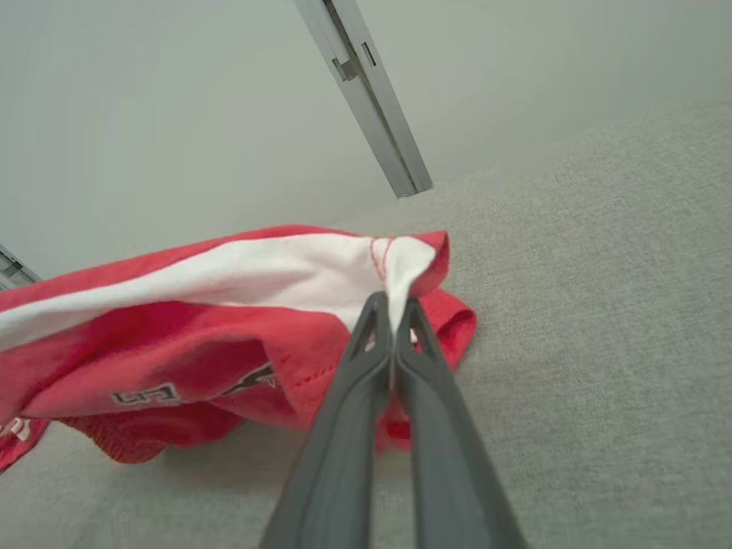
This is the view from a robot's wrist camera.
Query: How much farther than the garment at <197, 328> is the point at <489, 279> from the camera? Give it in inches.
Result: 3.9 inches
Query: How much farther than the point at <624, 405> is the point at <543, 317> from the camera? Give it in inches.
Result: 1.8 inches
Query: How much farther than the point at <633, 162> is the point at <457, 110> from the camera? Give it in inches.
Result: 13.3 inches
Query: Estimate the distance that separates the point at <457, 110> and the garment at <197, 328>. Give it in inches.
Result: 22.6 inches
